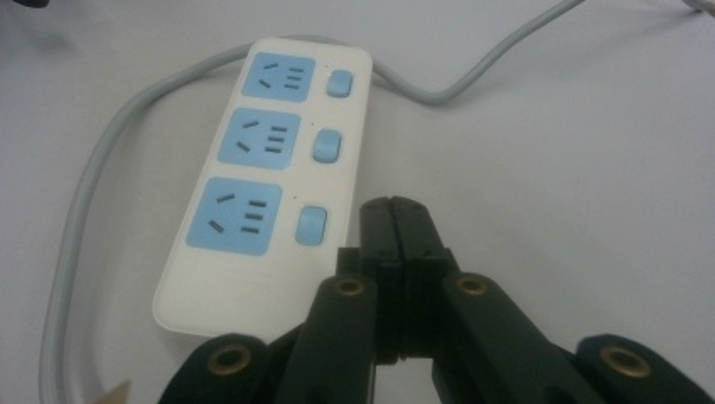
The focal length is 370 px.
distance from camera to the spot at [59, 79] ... 223 mm
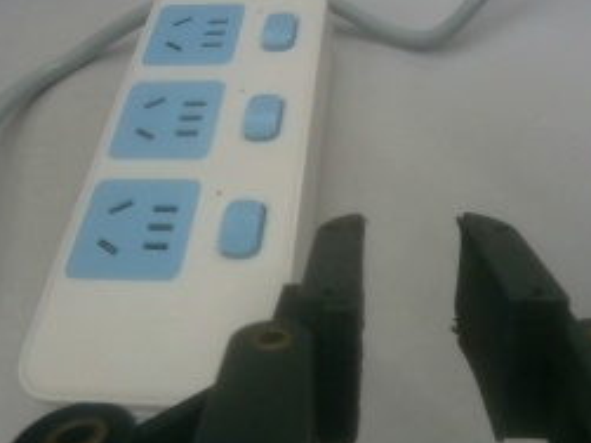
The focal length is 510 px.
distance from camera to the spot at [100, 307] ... 147 mm
